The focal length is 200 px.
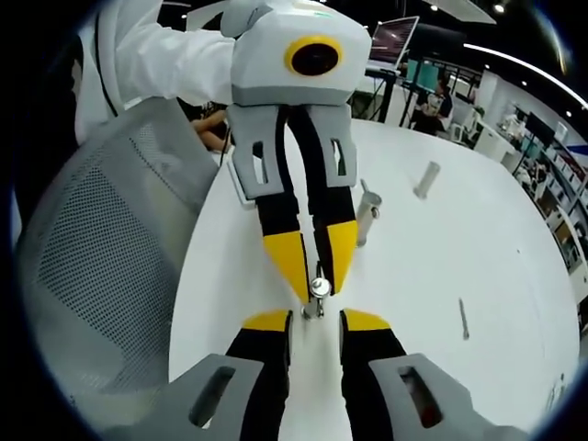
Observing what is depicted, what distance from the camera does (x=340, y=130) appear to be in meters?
0.119

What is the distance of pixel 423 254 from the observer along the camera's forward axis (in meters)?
0.211

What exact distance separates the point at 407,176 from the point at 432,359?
0.995 feet

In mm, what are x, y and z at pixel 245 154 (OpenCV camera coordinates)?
(-34, -40, 102)

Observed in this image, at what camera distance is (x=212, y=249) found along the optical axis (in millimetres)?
198

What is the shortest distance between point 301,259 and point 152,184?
21.8 centimetres

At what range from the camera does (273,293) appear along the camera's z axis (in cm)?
17.3

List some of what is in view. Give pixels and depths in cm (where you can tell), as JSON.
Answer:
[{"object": "mesh chair", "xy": [111, 239]}, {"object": "pin", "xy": [319, 290], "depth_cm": 11.5}]

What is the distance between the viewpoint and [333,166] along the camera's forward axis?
0.117 metres

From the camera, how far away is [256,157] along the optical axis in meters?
0.107

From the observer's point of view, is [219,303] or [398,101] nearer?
[219,303]

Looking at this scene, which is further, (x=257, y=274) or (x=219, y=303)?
(x=257, y=274)

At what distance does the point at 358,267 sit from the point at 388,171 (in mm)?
214

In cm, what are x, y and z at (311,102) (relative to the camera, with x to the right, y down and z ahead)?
(0.4, -7.9, 10.8)

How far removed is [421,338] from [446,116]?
2.444 meters

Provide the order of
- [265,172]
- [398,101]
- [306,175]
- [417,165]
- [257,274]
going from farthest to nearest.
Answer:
[398,101], [417,165], [257,274], [306,175], [265,172]

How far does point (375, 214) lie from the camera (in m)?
0.167

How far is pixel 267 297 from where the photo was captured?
6.71 inches
